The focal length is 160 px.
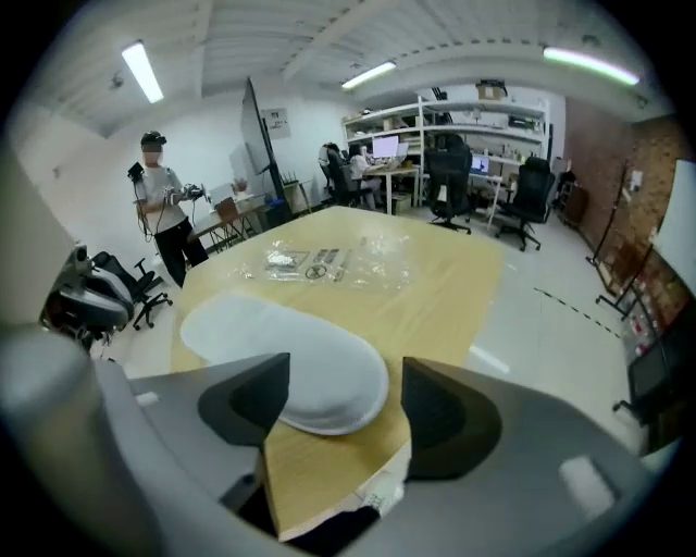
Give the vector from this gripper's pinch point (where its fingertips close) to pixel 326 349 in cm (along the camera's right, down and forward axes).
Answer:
(-1.4, 2.2, 5.3)

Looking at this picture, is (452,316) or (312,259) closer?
(452,316)

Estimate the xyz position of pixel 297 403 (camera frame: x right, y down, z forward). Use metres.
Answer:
(-0.044, 0.112, 0.121)

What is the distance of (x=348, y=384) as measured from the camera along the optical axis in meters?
0.13

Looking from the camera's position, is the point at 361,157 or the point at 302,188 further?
the point at 302,188

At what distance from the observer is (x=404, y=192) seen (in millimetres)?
3061

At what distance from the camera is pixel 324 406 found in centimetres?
11.5

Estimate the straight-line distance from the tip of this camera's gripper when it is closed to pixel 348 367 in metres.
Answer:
0.05

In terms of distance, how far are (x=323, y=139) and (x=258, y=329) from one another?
3.96m

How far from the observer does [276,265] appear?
1.079 ft

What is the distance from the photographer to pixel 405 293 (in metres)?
0.22

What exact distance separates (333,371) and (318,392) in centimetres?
2.3

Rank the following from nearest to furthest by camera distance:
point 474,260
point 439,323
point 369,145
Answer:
point 439,323
point 474,260
point 369,145

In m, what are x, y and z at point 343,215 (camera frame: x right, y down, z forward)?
(-0.013, -0.204, 0.536)

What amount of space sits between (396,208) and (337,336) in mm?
2804

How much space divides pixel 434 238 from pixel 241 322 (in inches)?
15.62

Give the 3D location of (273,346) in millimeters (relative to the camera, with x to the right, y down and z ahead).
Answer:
(-84, 80, 170)

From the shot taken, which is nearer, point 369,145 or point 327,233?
point 327,233

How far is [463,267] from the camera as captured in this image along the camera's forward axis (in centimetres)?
24.9

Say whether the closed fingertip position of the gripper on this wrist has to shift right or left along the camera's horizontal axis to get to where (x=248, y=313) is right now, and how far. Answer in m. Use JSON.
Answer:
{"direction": "left", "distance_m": 0.137}

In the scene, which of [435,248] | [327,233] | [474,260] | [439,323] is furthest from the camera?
[327,233]

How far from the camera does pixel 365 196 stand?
269.2 centimetres

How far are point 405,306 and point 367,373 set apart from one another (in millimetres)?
103

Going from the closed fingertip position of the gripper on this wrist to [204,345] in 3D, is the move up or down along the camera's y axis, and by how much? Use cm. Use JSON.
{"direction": "down", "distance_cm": 4.3}

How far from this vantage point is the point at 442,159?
1232mm

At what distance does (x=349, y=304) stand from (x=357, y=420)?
0.456 ft

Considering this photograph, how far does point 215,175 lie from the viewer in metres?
2.01
